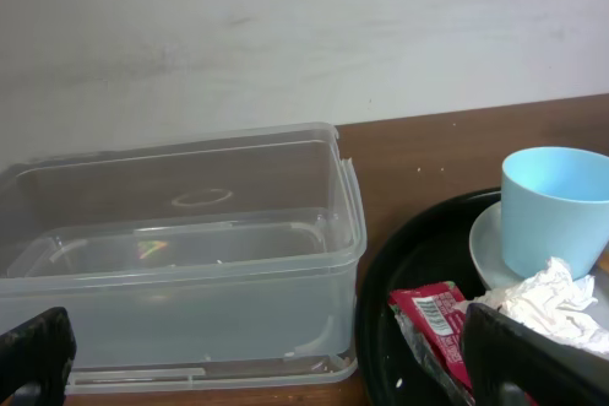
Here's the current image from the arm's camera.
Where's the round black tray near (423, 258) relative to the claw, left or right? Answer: Right
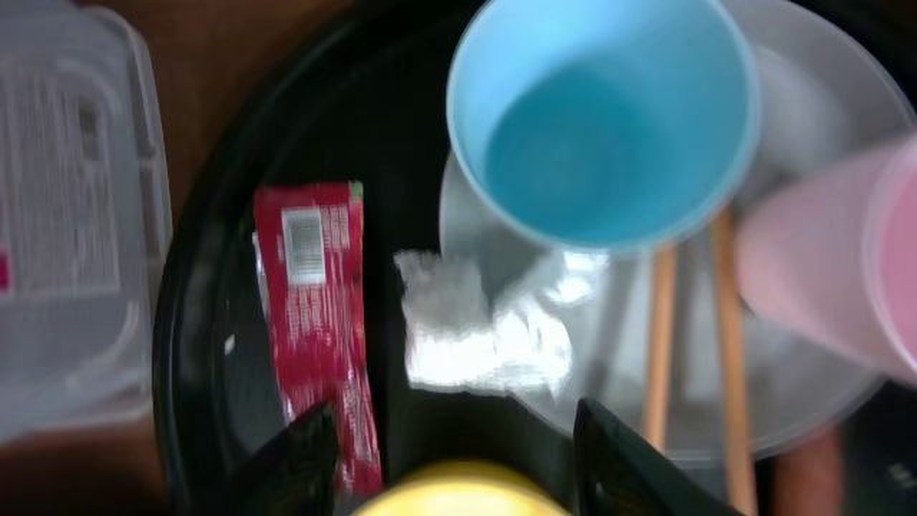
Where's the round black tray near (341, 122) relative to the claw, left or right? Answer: Left
